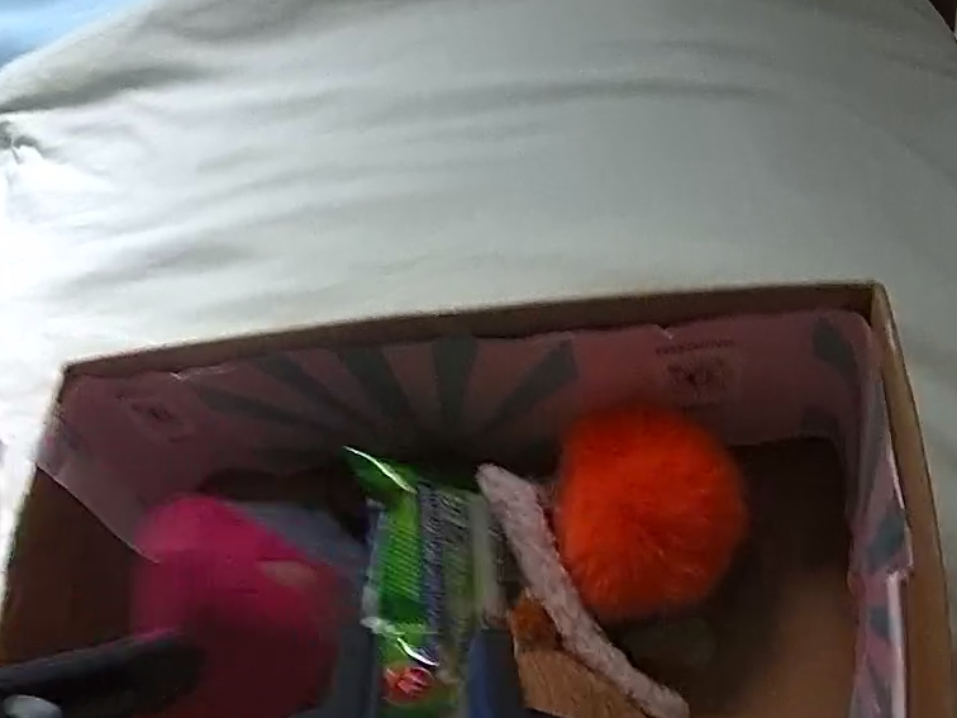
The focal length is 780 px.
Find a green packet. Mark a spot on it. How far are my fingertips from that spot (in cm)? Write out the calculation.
Where the fingertips would meet: at (426, 675), depth ~ 12.9 cm
Green packet: at (434, 574), depth ~ 23.2 cm
Forward = object depth - fingertip depth = 23.2 - 12.9 = 10.3 cm
Right of the fingertips ~ 0.3 cm
Down from the fingertips ~ -0.3 cm
Distance = sqrt(forward**2 + right**2 + down**2) = sqrt(10.3**2 + 0.3**2 + (-0.3)**2) = 10.3 cm
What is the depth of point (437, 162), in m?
0.398
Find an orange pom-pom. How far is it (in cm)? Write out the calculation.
Location: (646, 510)
Edge pixels: (633, 406), (664, 611)
Apparent size = sqrt((664 - 633)**2 + (611 - 406)**2) = 207 px
True size ~ 6.2 cm
Distance = focal length * true size / apparent size = 780 * 6.2 / 207 = 23.4 cm
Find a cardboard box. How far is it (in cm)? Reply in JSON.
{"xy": [814, 613], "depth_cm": 23.8}
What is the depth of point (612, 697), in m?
0.210
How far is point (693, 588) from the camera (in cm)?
21.6
